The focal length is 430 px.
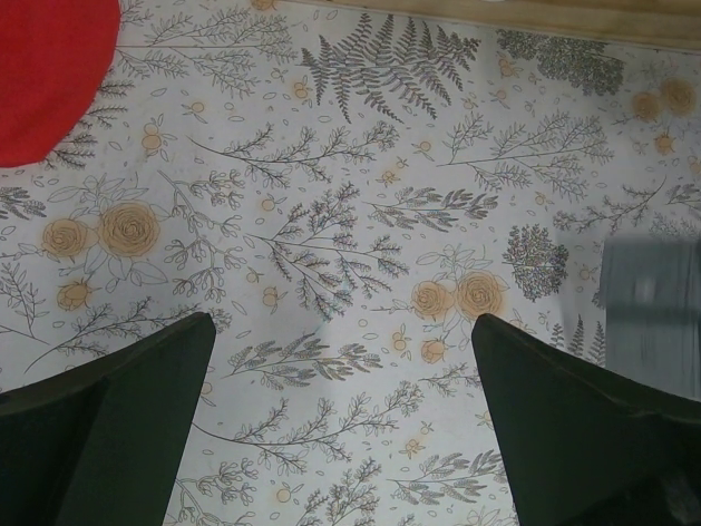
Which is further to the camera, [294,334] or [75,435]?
[294,334]

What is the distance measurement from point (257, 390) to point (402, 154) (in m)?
0.21

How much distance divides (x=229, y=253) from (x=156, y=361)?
20.6 cm

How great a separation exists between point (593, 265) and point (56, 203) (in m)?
0.41

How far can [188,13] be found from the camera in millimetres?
330

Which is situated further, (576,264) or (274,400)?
(576,264)

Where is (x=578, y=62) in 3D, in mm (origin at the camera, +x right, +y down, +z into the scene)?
(209, -183, 392)

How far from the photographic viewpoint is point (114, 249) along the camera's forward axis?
0.29 m

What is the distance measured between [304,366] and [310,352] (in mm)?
10

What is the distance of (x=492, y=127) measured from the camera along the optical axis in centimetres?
36.4

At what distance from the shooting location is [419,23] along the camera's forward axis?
0.36 metres

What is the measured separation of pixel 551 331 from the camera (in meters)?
0.34

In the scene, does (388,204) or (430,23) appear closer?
(388,204)

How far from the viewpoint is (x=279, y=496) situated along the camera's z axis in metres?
0.29

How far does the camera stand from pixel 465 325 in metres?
0.33

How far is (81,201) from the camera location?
0.29 m

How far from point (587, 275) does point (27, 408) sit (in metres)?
0.38

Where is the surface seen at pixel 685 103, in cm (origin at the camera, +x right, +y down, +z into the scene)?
(31.9, -15.2, 40.8)

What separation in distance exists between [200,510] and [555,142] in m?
0.40

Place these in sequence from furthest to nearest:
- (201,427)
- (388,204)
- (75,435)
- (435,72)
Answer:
1. (435,72)
2. (388,204)
3. (201,427)
4. (75,435)

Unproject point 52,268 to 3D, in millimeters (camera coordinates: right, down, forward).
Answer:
(-197, 3, 284)

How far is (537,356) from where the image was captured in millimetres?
103

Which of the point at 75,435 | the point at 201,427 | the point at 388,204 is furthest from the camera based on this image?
the point at 388,204
